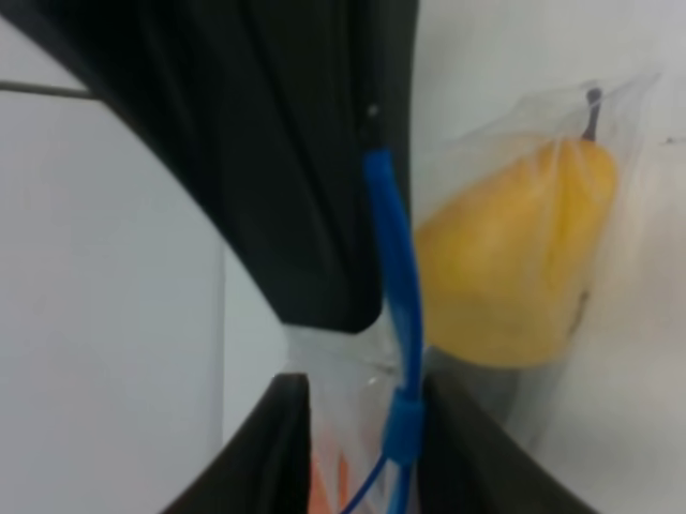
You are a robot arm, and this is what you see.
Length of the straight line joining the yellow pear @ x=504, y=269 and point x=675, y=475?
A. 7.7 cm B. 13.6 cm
A.
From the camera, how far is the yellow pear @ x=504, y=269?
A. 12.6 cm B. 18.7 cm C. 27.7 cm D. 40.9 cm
B.
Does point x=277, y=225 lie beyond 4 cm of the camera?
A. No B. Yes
B.
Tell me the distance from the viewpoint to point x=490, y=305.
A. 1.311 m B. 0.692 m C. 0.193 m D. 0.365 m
C.
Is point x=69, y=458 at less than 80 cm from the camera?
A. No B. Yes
B.
